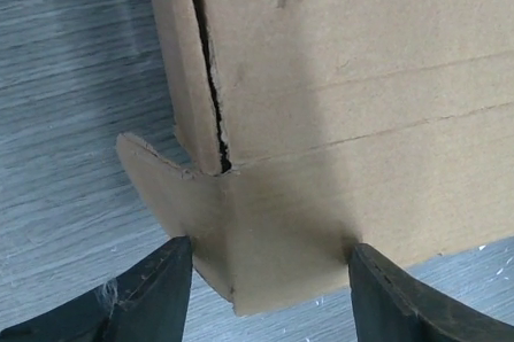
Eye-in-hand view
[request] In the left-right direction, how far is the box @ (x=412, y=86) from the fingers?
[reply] right: 4.1 centimeters
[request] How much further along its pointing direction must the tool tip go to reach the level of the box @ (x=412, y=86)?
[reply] approx. 2.2 centimeters
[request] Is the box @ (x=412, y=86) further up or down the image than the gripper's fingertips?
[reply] up
